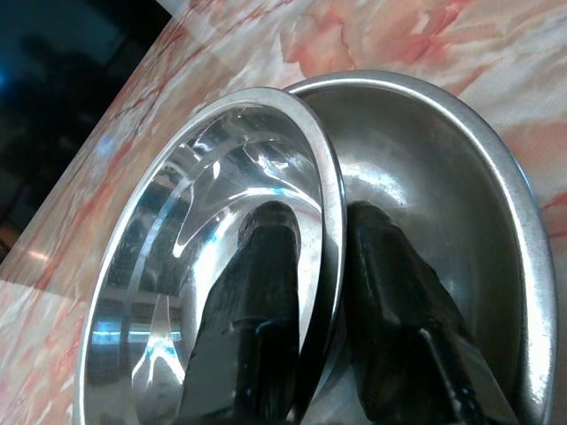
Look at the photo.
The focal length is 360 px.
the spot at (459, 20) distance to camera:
0.17 m.
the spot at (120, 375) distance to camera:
0.16 m.
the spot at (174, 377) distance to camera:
0.16 m.
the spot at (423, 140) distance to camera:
0.12 m.
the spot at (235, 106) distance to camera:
0.13 m.
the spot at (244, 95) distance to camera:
0.13 m.
